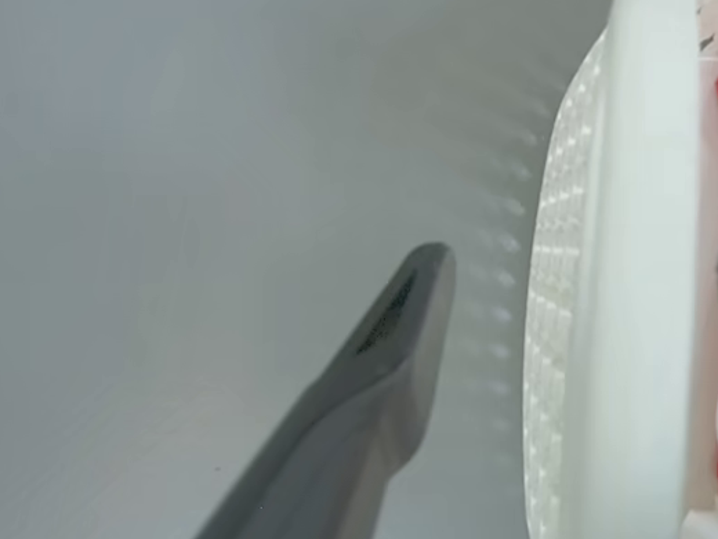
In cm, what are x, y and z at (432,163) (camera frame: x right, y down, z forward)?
(2.3, -3.4, 22.0)

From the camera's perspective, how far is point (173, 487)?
22.6 cm

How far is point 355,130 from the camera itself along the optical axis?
0.722 feet

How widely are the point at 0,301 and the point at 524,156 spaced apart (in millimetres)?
158

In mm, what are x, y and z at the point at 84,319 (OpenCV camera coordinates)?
(-76, 14, 224)

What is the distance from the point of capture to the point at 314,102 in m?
0.220

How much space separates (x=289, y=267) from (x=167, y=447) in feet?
0.207

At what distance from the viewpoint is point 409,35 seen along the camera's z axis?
21.9cm

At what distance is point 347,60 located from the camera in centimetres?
21.9

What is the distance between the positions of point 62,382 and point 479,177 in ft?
0.444

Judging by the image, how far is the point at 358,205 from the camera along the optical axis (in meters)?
0.221

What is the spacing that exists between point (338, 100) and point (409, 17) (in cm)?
3.5

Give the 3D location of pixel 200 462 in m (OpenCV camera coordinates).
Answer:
(-0.045, 0.057, 0.225)

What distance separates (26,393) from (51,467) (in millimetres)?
23

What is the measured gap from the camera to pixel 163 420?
225 mm

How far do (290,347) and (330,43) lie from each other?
95 mm

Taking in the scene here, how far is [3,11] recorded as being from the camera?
0.218 metres

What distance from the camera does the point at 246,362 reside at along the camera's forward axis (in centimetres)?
22.4
